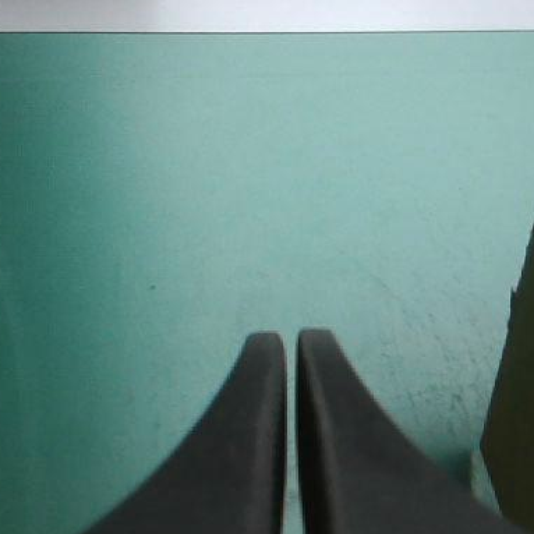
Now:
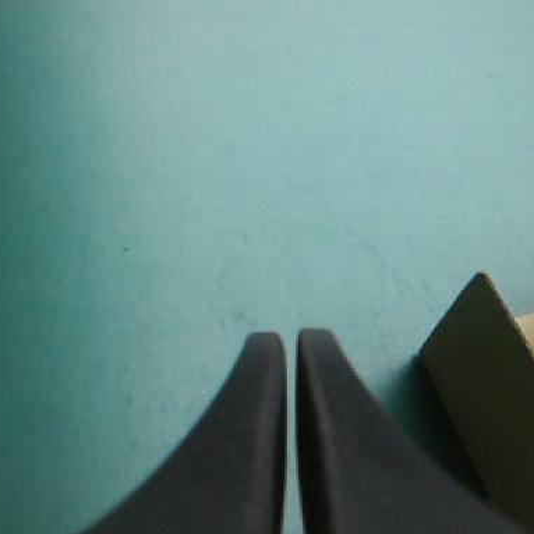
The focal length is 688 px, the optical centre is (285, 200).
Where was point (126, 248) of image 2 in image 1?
[153, 286]
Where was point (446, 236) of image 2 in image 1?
[451, 268]
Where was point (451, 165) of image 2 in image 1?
[455, 202]
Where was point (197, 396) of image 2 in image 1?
hidden
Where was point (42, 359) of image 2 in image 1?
[78, 387]
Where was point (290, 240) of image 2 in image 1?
[303, 275]
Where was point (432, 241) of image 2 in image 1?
[438, 274]
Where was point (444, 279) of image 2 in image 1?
[449, 309]
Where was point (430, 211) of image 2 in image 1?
[435, 245]
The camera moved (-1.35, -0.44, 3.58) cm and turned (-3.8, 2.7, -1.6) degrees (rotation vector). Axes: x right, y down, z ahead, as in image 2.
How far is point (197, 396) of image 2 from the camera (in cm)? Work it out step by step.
Match in image 1: hidden, so can't triangulate
Estimated depth ~ 34.4 cm
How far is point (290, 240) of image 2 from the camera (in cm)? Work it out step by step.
Match in image 1: (303, 275)
Lens distortion: small
Without the rotation = (303, 275) rotated by (3.8, -2.7, 1.6) degrees = (269, 229)
Shift in x = 269 - 290 = -21 px
Pixels from centre = 269 - 285 = -16 px
Depth = (focal length * move right - pixels from centre * move ahead) / shift = (688 * (-1.35) - (-16) * 3.58) / (-21) = (-928.8 - (-57.28)) / (-21) = -871.52 / (-21) = 41.5 cm
